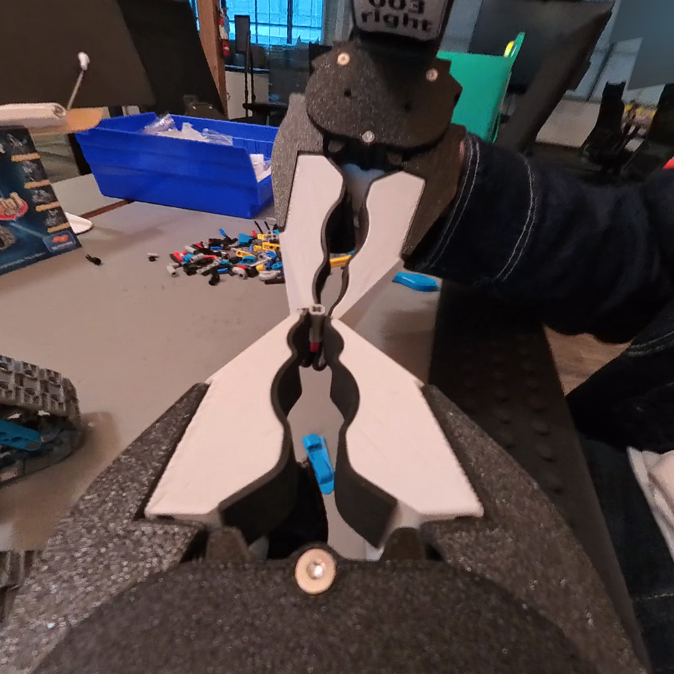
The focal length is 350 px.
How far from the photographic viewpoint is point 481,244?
0.923ft

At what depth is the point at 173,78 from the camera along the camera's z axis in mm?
1327

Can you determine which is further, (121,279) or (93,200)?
(93,200)

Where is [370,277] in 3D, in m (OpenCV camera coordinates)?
(0.015, -0.027, 0.161)

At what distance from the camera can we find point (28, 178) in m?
0.362

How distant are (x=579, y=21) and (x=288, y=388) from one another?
5.956m

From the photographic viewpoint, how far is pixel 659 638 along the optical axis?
0.670ft

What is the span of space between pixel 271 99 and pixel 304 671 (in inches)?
220.94

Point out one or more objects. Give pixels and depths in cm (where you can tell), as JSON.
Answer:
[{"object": "dark sleeve", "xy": [557, 236], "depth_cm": 28.2}, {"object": "black dotted mat", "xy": [498, 379], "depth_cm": 28.4}, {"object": "blue bin", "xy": [174, 172], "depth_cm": 52.1}, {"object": "small grey pin", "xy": [316, 310]}]

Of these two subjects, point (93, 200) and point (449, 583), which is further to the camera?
point (93, 200)

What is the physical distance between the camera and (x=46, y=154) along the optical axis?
3.102 meters

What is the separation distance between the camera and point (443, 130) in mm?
171

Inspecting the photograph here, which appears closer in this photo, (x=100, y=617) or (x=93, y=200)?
(x=100, y=617)

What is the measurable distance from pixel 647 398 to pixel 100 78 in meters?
0.670

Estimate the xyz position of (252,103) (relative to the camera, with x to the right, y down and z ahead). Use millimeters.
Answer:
(-924, -2522, 3788)

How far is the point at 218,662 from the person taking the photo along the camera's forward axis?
4.1 cm

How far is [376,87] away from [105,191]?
577 millimetres

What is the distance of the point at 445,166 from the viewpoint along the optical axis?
17.2 centimetres
